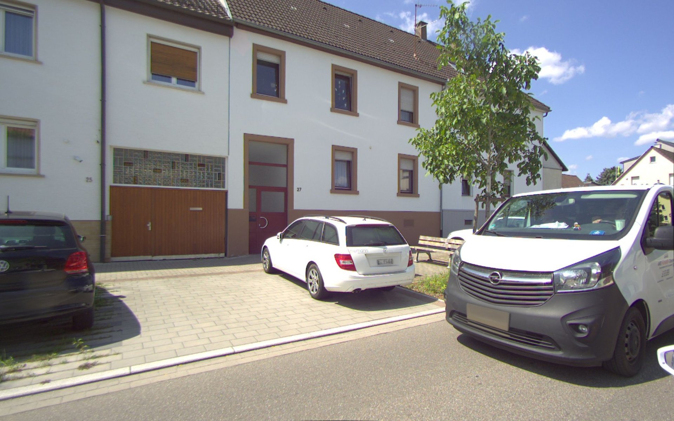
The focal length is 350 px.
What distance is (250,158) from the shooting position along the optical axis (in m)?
12.0

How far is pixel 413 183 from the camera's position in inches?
622

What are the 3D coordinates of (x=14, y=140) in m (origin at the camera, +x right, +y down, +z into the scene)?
(-24.07, -5.12, 25.56)

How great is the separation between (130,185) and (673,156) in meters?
58.9

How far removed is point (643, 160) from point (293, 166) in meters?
50.6

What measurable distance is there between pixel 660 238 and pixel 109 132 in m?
11.9

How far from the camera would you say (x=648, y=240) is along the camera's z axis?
357 cm

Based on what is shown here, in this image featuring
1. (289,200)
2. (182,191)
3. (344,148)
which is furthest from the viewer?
(344,148)

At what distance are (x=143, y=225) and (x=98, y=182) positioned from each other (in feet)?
5.22

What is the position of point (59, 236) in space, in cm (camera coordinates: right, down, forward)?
(-325, 27, 402)

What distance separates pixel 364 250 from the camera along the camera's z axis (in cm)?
575

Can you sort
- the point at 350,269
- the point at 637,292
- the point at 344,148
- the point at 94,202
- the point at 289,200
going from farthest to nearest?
1. the point at 344,148
2. the point at 289,200
3. the point at 94,202
4. the point at 350,269
5. the point at 637,292

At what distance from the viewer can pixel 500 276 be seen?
4.06m

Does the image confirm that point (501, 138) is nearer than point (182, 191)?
Yes

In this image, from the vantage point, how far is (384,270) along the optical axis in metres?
5.86

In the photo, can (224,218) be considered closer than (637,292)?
No

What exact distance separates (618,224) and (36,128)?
40.5 ft

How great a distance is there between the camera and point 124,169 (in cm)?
999

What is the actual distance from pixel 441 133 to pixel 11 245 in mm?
7858

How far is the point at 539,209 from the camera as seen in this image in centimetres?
578

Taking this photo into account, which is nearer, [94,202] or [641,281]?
[641,281]

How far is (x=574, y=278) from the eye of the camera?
3.48 metres

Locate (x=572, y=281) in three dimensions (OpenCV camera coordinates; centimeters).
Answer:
(234, 66, 348)
